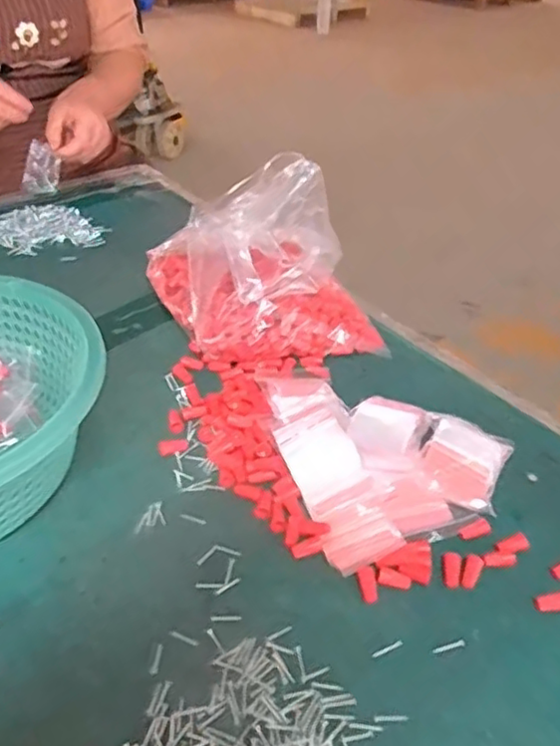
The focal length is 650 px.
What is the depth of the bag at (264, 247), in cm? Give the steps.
Opposite edges: (275, 155), (348, 355)
Real size ≈ 22.7 cm
Apparent size = sqrt((348 - 275)^2 + (355 - 155)^2) = 213 px
Depth = focal length * real size / apparent size = 650 * 22.7 / 213 = 69.3 cm
